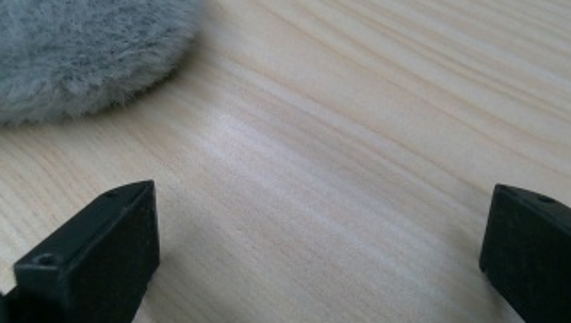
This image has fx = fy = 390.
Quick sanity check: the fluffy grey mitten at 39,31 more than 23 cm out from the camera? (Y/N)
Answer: N.
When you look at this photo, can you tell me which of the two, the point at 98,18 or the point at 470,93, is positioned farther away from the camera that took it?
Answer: The point at 470,93.
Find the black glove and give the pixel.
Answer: This photo doesn't show any black glove.
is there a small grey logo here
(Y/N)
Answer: N.
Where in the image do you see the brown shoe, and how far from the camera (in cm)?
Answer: The camera can't see the brown shoe from here.
